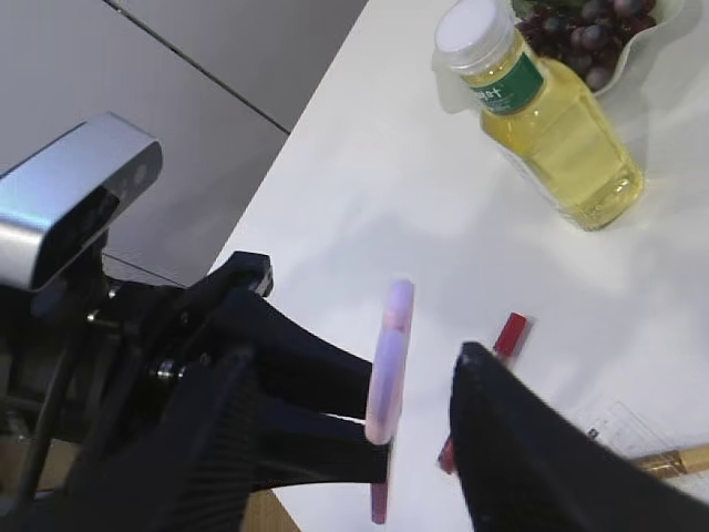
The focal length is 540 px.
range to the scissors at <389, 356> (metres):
0.15
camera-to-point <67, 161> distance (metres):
0.18
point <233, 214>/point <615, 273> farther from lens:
point <233, 214>
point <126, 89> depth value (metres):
1.03
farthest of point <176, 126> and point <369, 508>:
point <176, 126>
